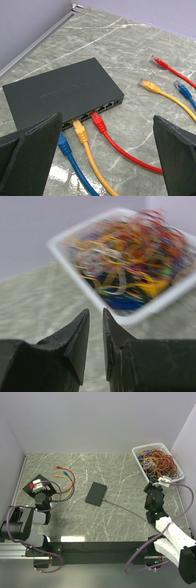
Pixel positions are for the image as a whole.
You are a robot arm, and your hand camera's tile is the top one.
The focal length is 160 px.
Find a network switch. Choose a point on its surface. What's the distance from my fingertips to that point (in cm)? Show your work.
Where the fingertips would meet: pixel (107, 118), depth ~ 14.9 cm
Network switch: pixel (61, 96), depth ~ 24.1 cm
Ahead = object depth - fingertip depth = 24.1 - 14.9 = 9.2 cm
Right of the fingertips ~ -7.3 cm
Down from the fingertips ~ -2.1 cm
Distance = sqrt(ahead**2 + right**2 + down**2) = sqrt(9.2**2 + (-7.3)**2 + (-2.1)**2) = 11.9 cm
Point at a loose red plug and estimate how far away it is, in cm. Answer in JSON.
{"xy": [158, 62], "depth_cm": 34.2}
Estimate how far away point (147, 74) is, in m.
0.333
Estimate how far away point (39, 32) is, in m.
0.385
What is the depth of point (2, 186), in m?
0.073
